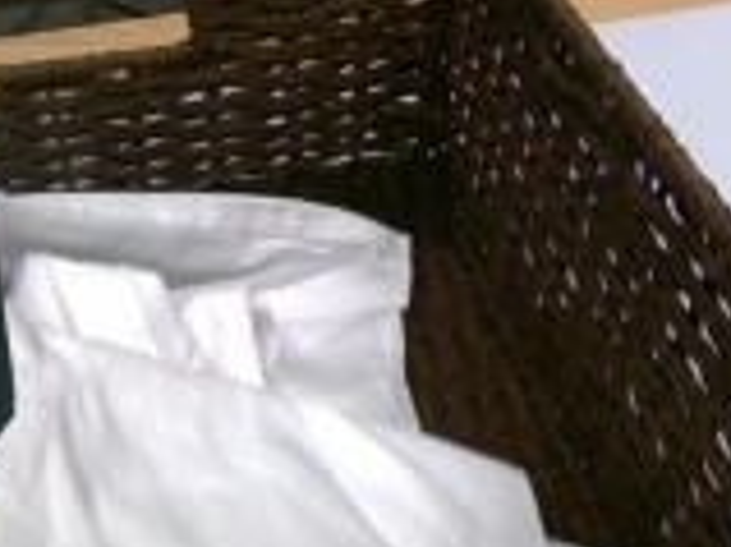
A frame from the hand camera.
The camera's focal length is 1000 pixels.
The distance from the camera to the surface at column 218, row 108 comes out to 32.6 centimeters.
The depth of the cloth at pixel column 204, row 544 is 18.6 centimeters.
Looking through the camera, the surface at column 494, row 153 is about 30.0 centimeters away.
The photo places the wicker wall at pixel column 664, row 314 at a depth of 22.0 centimeters.
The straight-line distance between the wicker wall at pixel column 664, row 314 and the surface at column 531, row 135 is 7.1 centimeters.
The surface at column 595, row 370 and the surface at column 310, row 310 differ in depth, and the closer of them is the surface at column 595, row 370.
